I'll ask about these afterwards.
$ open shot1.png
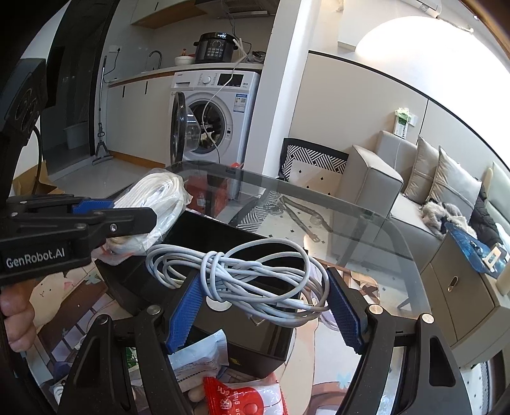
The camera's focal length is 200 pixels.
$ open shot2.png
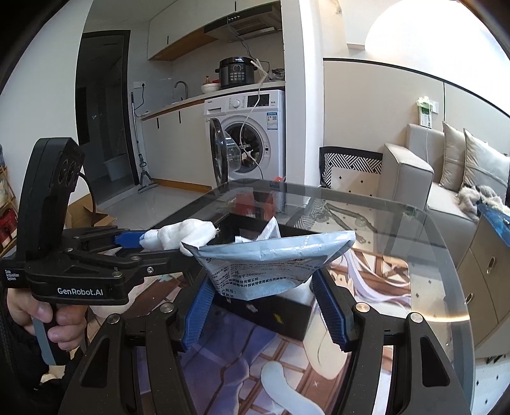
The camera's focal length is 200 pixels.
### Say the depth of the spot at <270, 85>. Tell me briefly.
Approximately 100.6 cm.

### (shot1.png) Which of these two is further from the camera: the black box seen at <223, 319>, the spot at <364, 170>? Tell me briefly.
Farther: the spot at <364, 170>

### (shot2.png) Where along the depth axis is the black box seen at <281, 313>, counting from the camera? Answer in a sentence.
That's 18.0 cm.

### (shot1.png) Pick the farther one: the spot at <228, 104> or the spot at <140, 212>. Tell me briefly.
The spot at <228, 104>, I'd say.

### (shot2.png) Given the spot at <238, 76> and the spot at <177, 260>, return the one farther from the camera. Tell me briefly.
Probably the spot at <238, 76>.

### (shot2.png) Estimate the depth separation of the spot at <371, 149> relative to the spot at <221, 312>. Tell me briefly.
About 110.2 cm further away.

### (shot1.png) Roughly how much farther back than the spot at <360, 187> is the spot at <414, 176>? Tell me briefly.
Estimated 24.4 cm.

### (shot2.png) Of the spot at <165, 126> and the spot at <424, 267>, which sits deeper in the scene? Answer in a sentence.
The spot at <165, 126>, it's more distant.

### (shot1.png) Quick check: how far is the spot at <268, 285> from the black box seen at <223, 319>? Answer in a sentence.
I get 6.4 cm.

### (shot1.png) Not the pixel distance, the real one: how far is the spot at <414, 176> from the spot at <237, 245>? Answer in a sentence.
My estimate is 140.0 cm.

